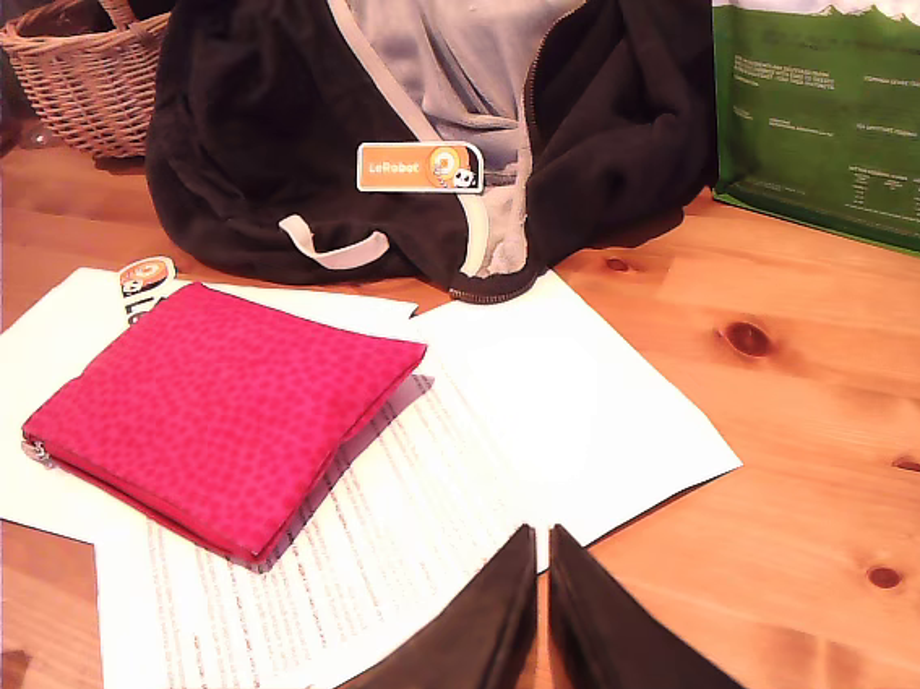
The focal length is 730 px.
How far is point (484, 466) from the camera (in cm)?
37.2
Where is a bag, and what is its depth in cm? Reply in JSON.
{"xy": [878, 122], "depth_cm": 40.2}
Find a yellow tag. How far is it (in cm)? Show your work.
Pixel: (438, 166)
Edges: (420, 141), (420, 190)
Size in pixels = 190 - 141 = 49 px
True size ~ 3.5 cm
Depth = focal length * true size / size in pixels = 730 * 3.5 / 49 = 52.1 cm
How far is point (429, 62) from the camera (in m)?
0.518
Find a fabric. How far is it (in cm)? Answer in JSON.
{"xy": [214, 412], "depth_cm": 38.2}
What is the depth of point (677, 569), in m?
0.314
